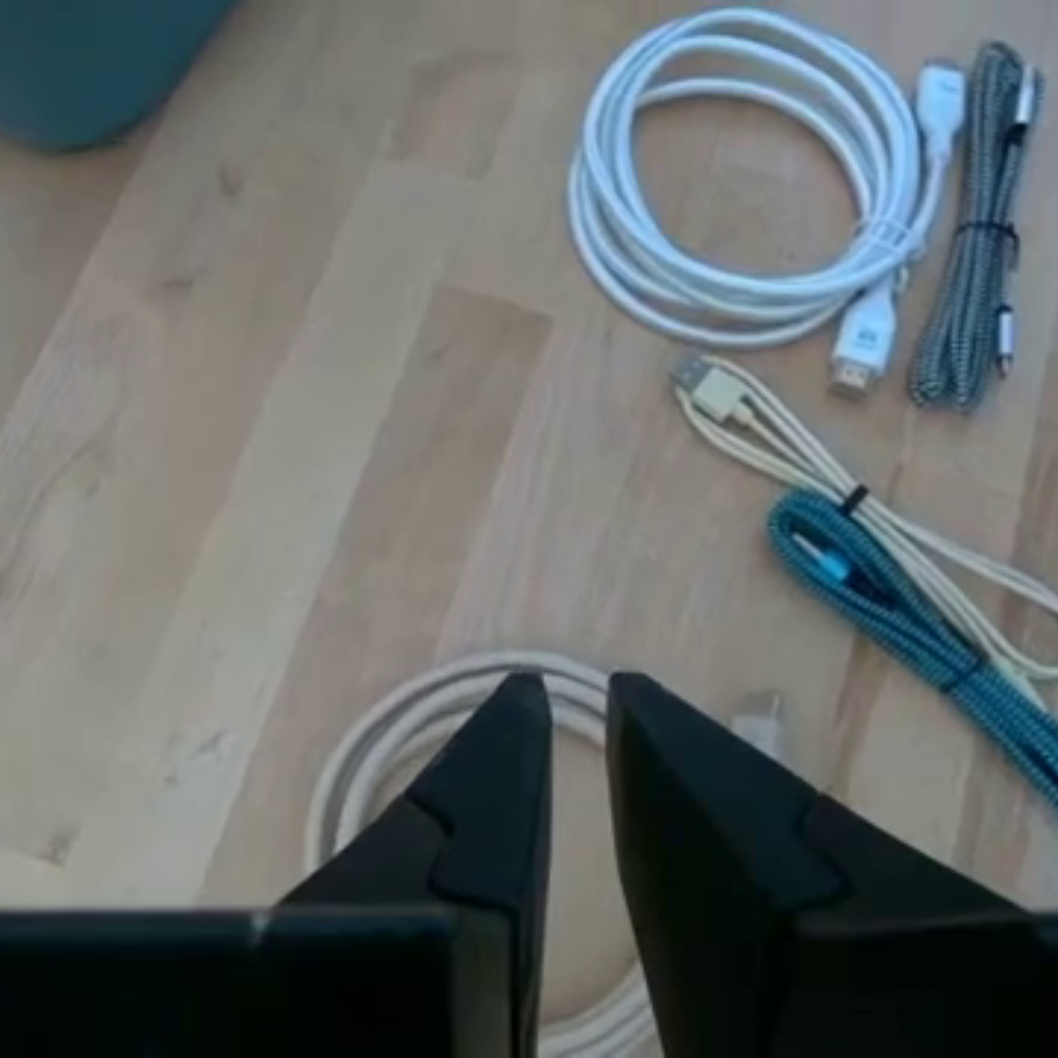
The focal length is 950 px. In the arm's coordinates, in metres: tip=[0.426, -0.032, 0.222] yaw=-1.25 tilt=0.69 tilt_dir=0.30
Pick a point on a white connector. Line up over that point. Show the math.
White connector: at (868, 324)
Spot straight below the gripper: (502, 815)
Offset right in the image: about 0.139 m
Offset up in the image: about 0.177 m
Image right, in the arm's axes = (cos(yaw), sin(yaw)) = (cos(-1.25), sin(-1.25)) = (0.315, -0.949)
Image up, in the arm's axes = (-sin(yaw), cos(yaw)) = (0.949, 0.315)
Move = offset right * image right + offset up * image up = 0.139 * (0.315, -0.949) + 0.177 * (0.949, 0.315) = (0.212, -0.076) m
Goal = tip + move = (0.426, -0.032) + (0.212, -0.076) = (0.638, -0.108) m
Length of the move = sqrt(0.212^2 + (-0.076)^2) = 0.225 m
Already lined up (within 0.02 m)? 0.225 >= 0.02, so no
